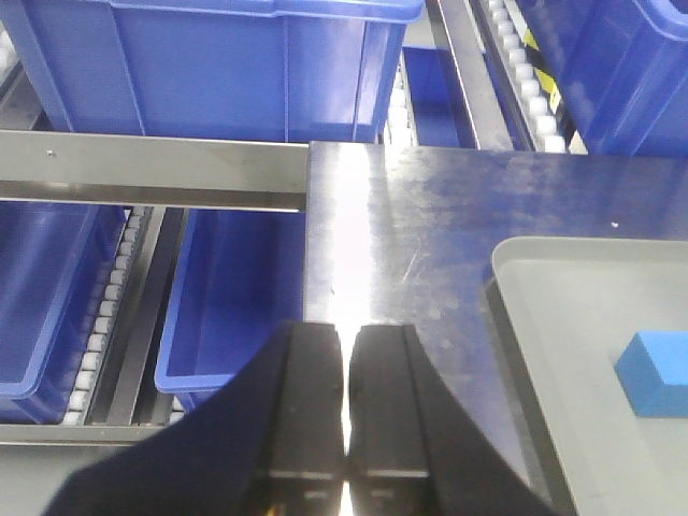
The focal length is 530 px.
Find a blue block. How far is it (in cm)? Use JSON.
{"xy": [653, 364], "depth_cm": 29.3}
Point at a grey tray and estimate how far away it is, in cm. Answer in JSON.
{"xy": [578, 296], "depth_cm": 37.0}
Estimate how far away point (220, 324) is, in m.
0.948
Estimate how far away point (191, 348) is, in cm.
86.6
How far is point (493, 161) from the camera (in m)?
0.492
